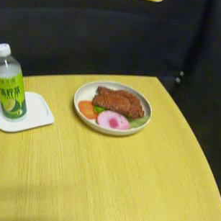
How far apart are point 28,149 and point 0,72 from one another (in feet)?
0.643

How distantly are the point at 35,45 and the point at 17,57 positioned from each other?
79 mm

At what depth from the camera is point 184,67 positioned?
0.986 metres

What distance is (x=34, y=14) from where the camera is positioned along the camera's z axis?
63.9 centimetres

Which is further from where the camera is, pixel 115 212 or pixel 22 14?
pixel 22 14

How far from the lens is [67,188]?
40.9 centimetres

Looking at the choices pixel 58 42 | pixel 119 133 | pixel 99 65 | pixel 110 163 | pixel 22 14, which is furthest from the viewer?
pixel 99 65

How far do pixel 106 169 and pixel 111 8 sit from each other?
56.0 centimetres

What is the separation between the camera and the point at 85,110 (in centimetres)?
58.2

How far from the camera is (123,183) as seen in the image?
1.458 ft

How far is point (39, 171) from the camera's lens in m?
0.426

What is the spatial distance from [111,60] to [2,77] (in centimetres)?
48.2

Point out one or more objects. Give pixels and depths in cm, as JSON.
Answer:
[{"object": "white coaster", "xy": [30, 117], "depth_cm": 53.5}]

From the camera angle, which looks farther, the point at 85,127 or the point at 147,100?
the point at 147,100

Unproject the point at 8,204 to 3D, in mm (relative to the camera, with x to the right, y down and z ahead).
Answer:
(-170, 189, 355)

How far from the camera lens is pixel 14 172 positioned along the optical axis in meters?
0.412

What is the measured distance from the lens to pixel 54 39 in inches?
28.25

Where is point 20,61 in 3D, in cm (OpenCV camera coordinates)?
(-27.9, -19.2, 72.8)
